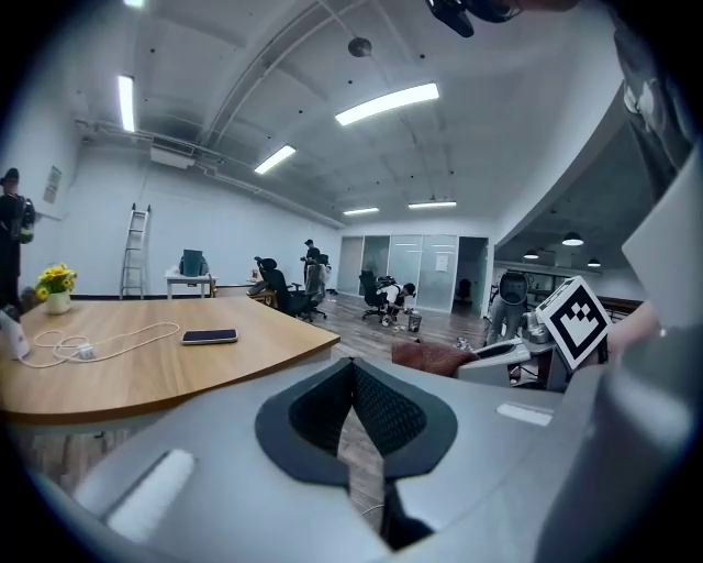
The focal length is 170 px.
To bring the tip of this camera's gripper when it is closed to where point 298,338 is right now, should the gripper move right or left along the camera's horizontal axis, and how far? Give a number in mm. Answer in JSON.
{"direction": "left", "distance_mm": 177}

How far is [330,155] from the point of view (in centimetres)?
350.5

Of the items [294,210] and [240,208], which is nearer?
[240,208]

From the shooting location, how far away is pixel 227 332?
17.29 inches

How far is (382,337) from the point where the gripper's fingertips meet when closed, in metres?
2.565

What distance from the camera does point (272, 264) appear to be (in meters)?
1.762

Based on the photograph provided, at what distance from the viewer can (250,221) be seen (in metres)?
3.885

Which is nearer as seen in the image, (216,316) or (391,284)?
(216,316)

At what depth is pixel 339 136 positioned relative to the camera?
2.841 metres

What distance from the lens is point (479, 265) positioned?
448.6 centimetres

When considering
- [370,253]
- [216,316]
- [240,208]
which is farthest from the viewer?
[370,253]

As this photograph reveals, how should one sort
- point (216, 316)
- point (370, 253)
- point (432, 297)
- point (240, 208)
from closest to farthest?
point (216, 316) < point (240, 208) < point (432, 297) < point (370, 253)

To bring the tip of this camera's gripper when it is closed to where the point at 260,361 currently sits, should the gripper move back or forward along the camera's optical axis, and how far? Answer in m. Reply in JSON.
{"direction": "forward", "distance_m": 0.242}

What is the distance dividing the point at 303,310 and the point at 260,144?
3.814 metres

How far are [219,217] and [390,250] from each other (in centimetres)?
508.1

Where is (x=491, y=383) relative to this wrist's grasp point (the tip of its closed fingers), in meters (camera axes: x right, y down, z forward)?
(0.144, 0.058, 0.018)

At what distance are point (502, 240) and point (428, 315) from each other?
2.749 meters

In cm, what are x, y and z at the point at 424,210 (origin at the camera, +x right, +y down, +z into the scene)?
(244.3, -223.8, 492.2)

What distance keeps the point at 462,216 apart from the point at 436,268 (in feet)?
5.997

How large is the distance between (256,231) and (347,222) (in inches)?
139.13

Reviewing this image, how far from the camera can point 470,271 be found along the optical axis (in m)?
4.939

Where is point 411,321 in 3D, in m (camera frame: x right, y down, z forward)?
(1.116, 0.769, 2.846)

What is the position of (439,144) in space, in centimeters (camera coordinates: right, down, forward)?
(187.9, -280.3, 264.0)

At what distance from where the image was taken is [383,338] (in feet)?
7.963

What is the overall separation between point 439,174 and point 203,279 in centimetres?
531.2

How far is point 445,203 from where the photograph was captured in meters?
3.524

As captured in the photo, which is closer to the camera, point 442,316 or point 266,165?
point 266,165
